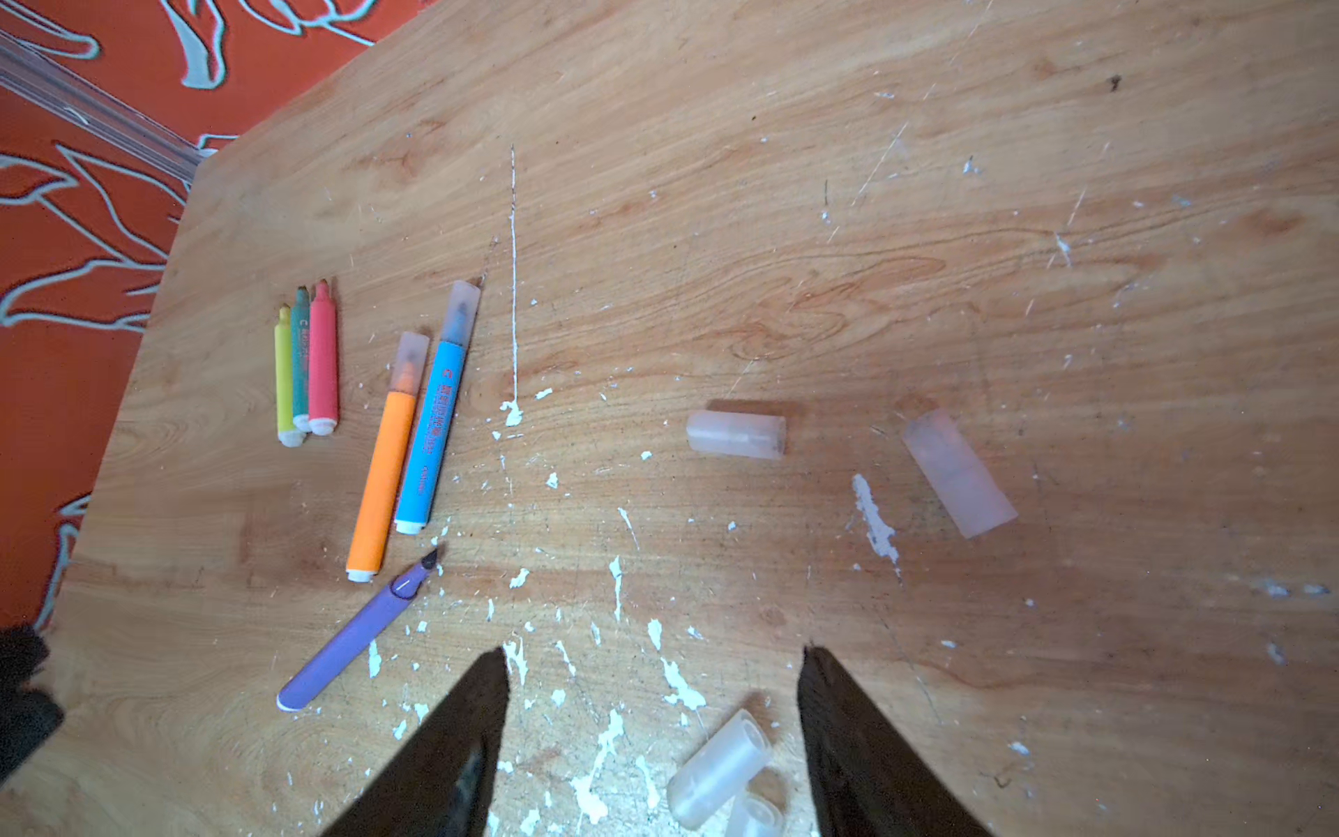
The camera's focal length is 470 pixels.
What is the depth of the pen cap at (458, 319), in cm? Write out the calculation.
True size ≈ 3.5 cm
Edges: (453, 343), (468, 283)
Size in the image = √((468 − 453)² + (343 − 283)²) = 62 px
Distance = focal length × true size ÷ size in the image = 470 × 3.5 ÷ 62 = 26.5 cm
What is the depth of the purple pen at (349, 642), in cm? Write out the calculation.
True size ≈ 11.5 cm
Edges: (282, 709), (437, 555)
Size in the image = √((437 − 282)² + (709 − 555)²) = 218 px
Distance = focal length × true size ÷ size in the image = 470 × 11.5 ÷ 218 = 24.8 cm
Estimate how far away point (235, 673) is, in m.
0.298
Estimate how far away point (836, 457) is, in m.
0.170
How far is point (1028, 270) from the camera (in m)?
0.158
